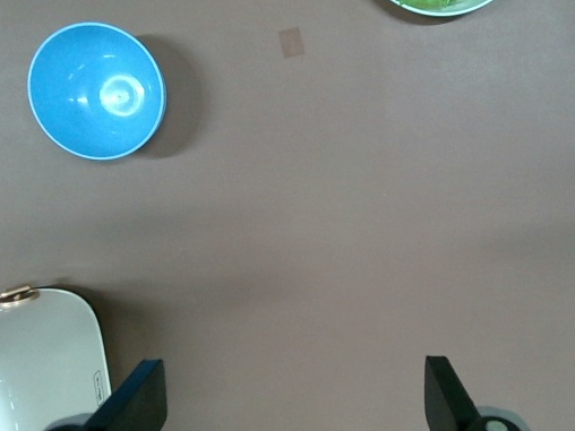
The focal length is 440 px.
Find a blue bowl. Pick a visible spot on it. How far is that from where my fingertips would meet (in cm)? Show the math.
Where the fingertips would meet: pixel (297, 366), depth ≈ 16.4 cm
Blue bowl: pixel (96, 87), depth ≈ 47.5 cm
Ahead = object depth - fingertip depth = 47.5 - 16.4 = 31.1 cm
Right of the fingertips ≈ -23.8 cm
Down from the fingertips ≈ -18.5 cm
Straight-line distance = √(ahead² + right² + down²) = √(31.1² + (-23.8)² + (-18.5)²) = 43.3 cm
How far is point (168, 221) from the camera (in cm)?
51.2
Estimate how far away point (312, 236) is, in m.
0.52
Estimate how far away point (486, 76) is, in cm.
49.3
